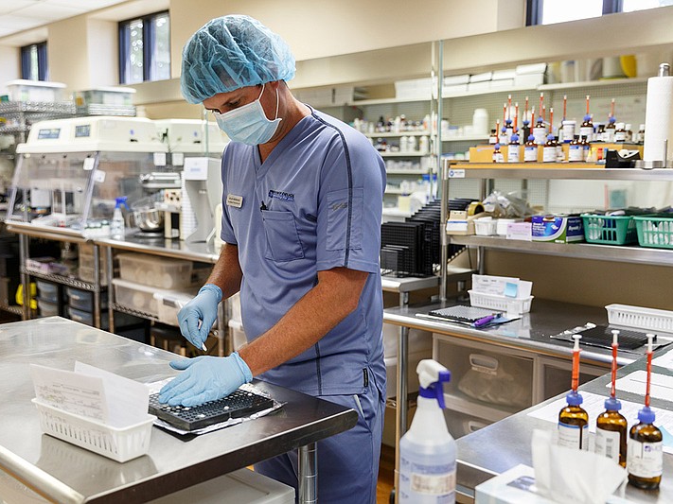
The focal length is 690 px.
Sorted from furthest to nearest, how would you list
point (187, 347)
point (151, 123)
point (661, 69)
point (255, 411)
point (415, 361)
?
1. point (151, 123)
2. point (187, 347)
3. point (415, 361)
4. point (661, 69)
5. point (255, 411)

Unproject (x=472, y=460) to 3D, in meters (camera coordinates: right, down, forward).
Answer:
(0.26, 0.40, 1.33)

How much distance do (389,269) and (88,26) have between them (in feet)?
19.4

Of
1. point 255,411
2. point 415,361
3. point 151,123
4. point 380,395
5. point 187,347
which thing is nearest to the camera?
point 255,411

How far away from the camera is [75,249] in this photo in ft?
18.7

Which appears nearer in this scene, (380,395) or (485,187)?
(380,395)

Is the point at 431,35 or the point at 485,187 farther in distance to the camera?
the point at 431,35

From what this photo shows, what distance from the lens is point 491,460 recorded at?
133cm

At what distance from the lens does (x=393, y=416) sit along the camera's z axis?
12.0 ft

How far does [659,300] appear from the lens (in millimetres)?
2950

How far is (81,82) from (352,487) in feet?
23.8

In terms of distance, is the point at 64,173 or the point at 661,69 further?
the point at 64,173

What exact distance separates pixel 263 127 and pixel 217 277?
21.3 inches

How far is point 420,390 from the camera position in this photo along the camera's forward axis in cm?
95

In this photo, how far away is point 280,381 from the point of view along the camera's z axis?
1.81 m

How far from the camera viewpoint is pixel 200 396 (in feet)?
4.82

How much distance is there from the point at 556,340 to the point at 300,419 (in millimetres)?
1343

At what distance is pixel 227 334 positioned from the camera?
393 cm

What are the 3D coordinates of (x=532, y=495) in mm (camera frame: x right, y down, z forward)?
(304, 379, 1081)

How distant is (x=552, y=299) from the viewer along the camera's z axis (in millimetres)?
3272

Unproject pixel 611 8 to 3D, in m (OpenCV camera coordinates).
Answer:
(1.77, -1.56, 4.49)

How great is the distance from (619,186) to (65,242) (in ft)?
13.8

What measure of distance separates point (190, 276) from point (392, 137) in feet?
10.2
